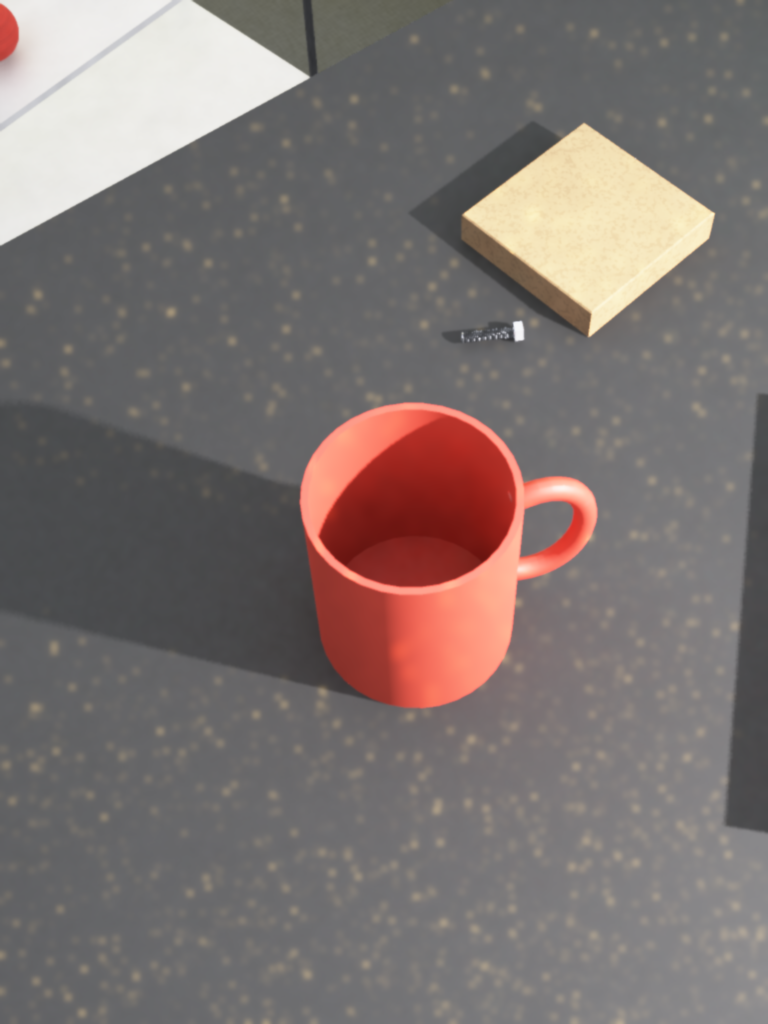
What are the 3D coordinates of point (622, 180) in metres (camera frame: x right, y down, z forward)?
(0.128, -0.178, 0.795)

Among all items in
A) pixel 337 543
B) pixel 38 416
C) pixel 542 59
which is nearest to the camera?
pixel 337 543

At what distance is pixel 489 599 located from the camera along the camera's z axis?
23.67 inches

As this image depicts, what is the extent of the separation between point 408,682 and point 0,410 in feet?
0.87

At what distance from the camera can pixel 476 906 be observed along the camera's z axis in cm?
62.0

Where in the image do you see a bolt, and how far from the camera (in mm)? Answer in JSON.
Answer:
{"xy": [495, 334], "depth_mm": 763}

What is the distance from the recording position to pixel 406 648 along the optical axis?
0.61m

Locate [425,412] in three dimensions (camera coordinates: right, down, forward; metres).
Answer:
(0.017, -0.041, 0.617)

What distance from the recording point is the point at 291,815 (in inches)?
25.29

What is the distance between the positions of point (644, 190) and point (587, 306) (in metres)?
0.09

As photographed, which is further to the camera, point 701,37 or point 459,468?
point 701,37

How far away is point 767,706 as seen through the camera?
0.66 meters

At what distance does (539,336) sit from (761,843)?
282 mm

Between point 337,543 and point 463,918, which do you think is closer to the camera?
point 463,918

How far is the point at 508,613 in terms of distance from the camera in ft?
2.11

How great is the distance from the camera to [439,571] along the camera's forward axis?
2.285ft

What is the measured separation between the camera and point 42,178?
1.73 m

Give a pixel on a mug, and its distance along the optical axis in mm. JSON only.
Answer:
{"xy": [418, 532], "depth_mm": 703}

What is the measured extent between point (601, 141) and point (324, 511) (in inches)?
11.88
